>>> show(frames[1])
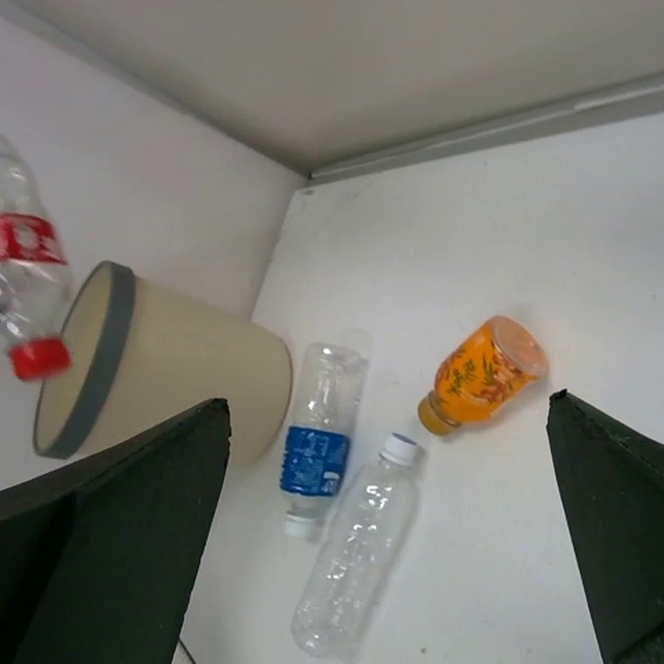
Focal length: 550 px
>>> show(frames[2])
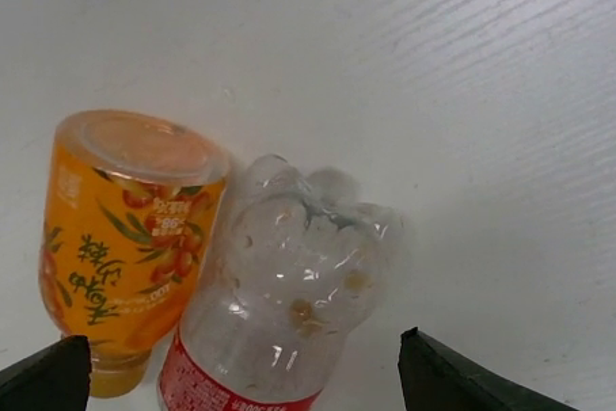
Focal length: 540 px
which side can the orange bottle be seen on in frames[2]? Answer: Left.
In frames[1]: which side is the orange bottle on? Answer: Right.
